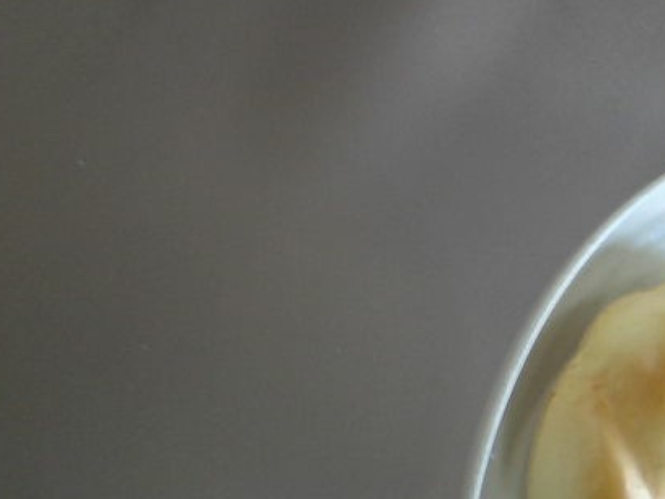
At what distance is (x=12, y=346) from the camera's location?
32.0cm

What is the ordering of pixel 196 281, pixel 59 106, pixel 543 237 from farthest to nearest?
pixel 543 237, pixel 196 281, pixel 59 106

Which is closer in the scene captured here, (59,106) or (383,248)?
(59,106)

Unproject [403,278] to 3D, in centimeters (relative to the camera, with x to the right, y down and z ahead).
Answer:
(3.4, 1.4, 36.2)

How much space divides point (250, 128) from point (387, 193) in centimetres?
7.0

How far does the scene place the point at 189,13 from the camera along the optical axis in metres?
0.321

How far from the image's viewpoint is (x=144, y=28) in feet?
1.042

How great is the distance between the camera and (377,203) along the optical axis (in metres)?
0.354

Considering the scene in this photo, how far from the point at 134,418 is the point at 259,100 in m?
0.147

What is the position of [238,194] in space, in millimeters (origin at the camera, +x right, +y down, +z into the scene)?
(-41, -24, 337)

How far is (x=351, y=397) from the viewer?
362 mm

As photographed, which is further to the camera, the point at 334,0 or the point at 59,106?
the point at 334,0

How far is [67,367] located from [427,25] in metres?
0.219

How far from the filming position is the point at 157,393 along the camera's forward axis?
338mm

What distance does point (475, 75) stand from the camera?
360 millimetres

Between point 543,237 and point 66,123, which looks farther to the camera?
point 543,237

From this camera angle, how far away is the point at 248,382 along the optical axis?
34.8 cm

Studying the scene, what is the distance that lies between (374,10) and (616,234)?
203 mm

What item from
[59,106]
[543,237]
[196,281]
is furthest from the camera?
[543,237]

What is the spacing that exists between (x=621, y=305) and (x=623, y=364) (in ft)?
0.059

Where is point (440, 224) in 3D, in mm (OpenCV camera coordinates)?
(52, -12, 364)

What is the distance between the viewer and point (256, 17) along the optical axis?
32.9 centimetres

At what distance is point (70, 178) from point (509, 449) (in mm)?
215
